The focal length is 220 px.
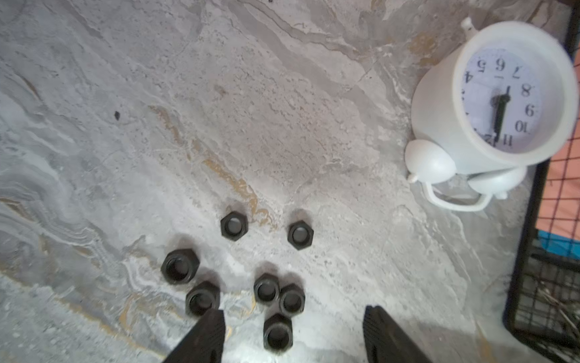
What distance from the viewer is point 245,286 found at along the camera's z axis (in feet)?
0.534

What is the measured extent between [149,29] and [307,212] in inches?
6.70

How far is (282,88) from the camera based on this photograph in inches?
6.72

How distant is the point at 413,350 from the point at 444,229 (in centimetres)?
13.9

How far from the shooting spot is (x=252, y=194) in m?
0.166

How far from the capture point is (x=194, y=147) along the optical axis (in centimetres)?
16.6

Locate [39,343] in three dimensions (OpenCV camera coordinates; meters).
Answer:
(-0.173, 0.104, 0.154)

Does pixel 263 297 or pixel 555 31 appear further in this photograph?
pixel 555 31

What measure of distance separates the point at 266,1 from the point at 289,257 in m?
0.181

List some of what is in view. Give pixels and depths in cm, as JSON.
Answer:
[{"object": "seven loose nuts", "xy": [291, 299], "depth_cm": 16.1}]

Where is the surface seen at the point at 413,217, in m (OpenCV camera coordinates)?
(0.095, 0.027, 0.171)

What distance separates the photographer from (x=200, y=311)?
156 millimetres

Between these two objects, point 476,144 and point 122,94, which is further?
point 122,94

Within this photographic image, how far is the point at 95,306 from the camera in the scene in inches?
6.19

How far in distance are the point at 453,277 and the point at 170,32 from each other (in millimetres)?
276

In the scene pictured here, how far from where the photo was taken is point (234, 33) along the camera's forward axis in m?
0.171

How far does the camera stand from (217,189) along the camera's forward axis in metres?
0.165

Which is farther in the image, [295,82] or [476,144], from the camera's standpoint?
[295,82]
